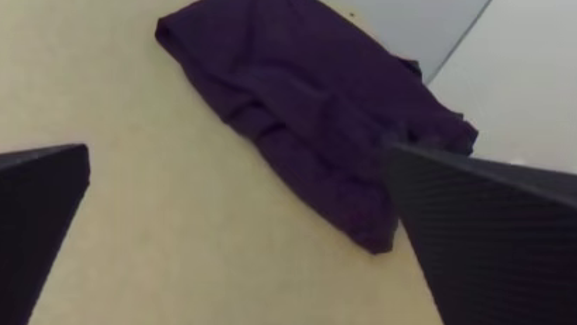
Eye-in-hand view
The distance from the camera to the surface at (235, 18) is 0.414m.
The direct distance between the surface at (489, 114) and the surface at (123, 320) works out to 0.753m.
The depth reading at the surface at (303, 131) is 0.370m.
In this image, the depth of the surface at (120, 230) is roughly 0.307m.
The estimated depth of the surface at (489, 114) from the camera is 0.840m.
